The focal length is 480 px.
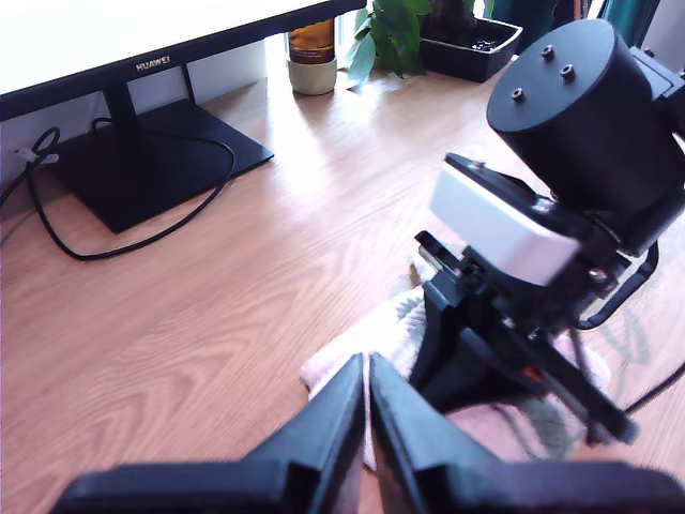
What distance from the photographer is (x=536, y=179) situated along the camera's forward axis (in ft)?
1.62

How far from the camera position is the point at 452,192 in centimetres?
21.6

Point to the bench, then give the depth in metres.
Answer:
[192, 310], 0.365 metres

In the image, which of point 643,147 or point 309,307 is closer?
point 643,147

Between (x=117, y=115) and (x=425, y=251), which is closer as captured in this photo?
(x=425, y=251)

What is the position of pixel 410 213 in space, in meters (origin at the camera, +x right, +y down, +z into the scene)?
(0.057, -0.046, 0.455)

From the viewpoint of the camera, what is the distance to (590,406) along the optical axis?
0.726ft

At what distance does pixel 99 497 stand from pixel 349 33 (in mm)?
739

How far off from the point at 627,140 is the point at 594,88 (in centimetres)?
3.1

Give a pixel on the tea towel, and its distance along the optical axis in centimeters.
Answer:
(373, 334), 33.9 centimeters

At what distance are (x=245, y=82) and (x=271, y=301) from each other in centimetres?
40.0

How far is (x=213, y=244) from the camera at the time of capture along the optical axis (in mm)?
420

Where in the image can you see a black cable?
(120, 253)

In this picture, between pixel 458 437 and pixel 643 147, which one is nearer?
pixel 458 437

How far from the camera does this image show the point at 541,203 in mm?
210

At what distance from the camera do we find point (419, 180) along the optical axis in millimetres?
496

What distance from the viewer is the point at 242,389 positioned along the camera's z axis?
0.32m

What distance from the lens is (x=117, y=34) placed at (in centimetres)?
38.6

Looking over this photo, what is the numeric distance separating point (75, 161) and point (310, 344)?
33.5cm

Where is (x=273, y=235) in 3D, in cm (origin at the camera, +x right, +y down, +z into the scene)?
(-6.8, -2.5, 43.0)
